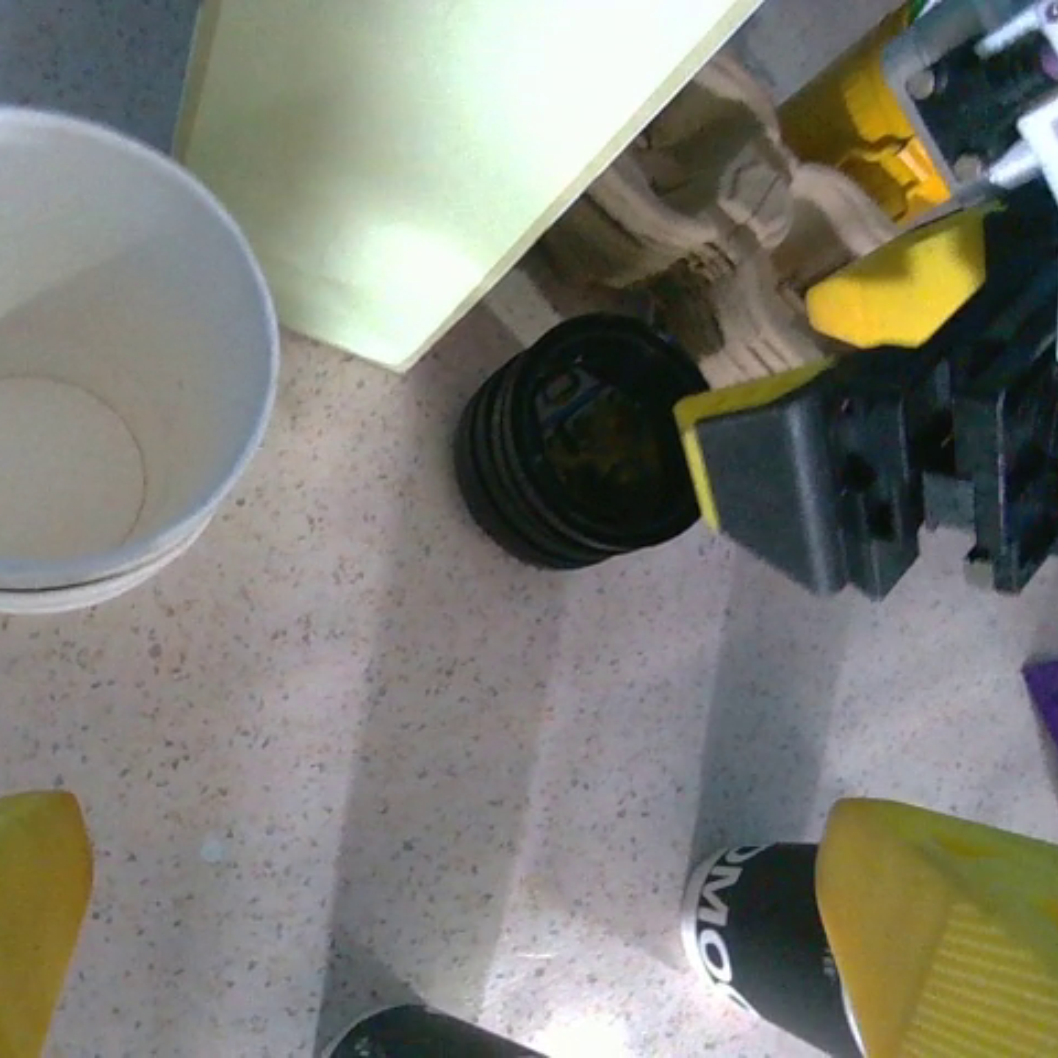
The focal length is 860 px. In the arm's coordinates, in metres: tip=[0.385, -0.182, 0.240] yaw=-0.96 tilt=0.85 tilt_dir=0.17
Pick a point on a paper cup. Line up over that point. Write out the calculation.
Paper cup: pixel (5, 340)
Going straight down, the gripper lands at: (164, 788)
Offset right in the picture: about -0.061 m
Offset up in the picture: about 0.115 m
Picture right, in the arm's axes = (cos(yaw), sin(yaw)) = (cos(-0.96), sin(-0.96)) = (0.574, -0.819)
Picture up, in the arm's axes = (-sin(yaw), cos(yaw)) = (0.819, 0.574)
Move = offset right * picture right + offset up * picture up = -0.061 * (0.574, -0.819) + 0.115 * (0.819, 0.574) = (0.059, 0.116) m
Goal = tip + move = (0.385, -0.182) + (0.059, 0.116) = (0.444, -0.066) m
Length of the move = sqrt(0.059^2 + 0.116^2) = 0.130 m
Lined up before the move (within 0.02 m)? 0.130 >= 0.02, so no
